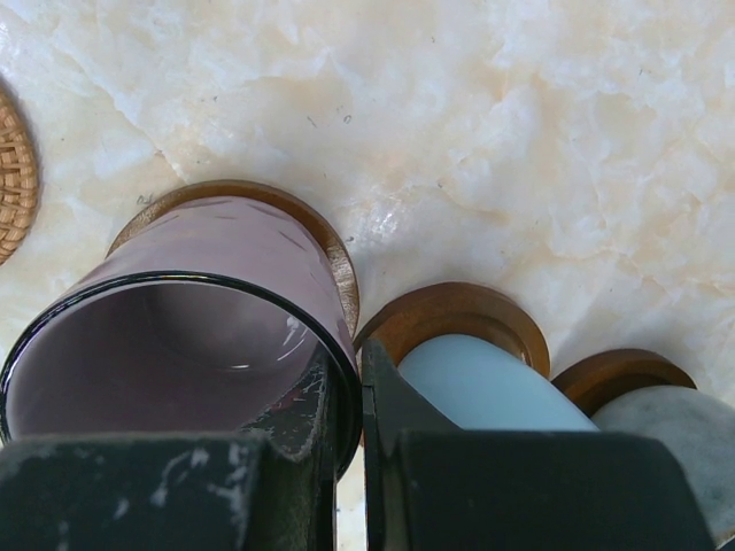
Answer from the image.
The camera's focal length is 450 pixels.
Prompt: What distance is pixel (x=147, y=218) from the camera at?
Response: 18.2 centimeters

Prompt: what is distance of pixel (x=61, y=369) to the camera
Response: 11.6 centimeters

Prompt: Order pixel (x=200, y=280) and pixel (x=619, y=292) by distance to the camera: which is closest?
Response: Pixel (x=200, y=280)

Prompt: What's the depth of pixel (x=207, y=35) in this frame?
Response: 16.4 centimeters

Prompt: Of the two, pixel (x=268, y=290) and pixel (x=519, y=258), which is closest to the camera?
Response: Pixel (x=268, y=290)

